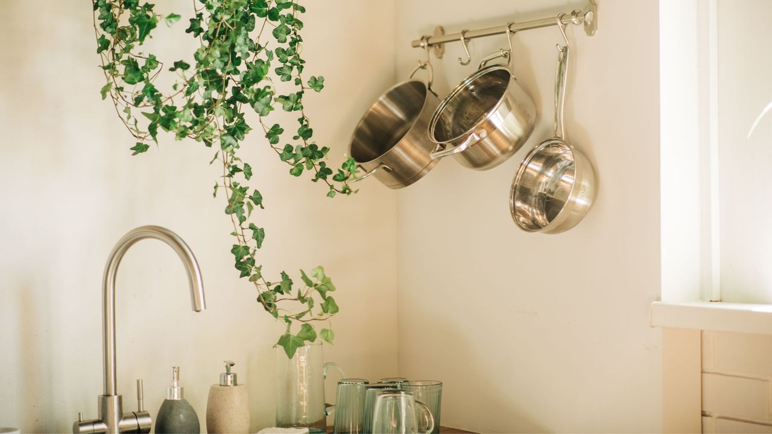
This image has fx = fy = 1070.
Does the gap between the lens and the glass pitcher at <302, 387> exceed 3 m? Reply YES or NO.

NO

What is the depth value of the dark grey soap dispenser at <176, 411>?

approximately 1.87 m

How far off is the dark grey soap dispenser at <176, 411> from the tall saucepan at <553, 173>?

approximately 0.85 m

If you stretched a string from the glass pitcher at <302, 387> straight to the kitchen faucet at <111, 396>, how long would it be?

approximately 0.39 m

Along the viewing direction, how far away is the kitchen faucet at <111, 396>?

approximately 1.81 m

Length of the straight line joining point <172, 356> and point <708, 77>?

approximately 1.16 m

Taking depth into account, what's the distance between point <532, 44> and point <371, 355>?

approximately 0.75 m

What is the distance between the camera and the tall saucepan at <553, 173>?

approximately 2.11 m

